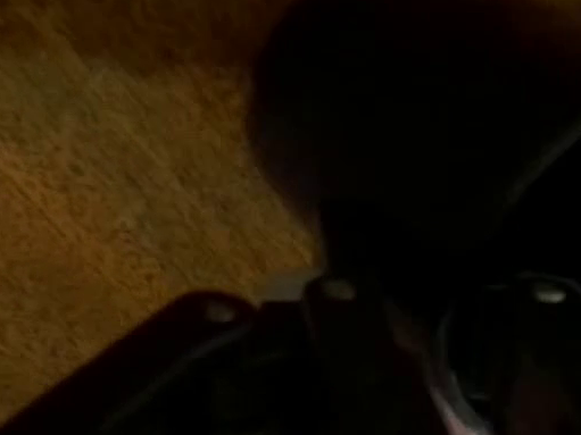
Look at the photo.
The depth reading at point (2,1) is 0.178m.
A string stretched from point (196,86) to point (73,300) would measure 0.067m.
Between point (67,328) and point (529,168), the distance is 0.139m.
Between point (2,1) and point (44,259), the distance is 0.069m.
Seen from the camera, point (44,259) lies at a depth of 0.214m.
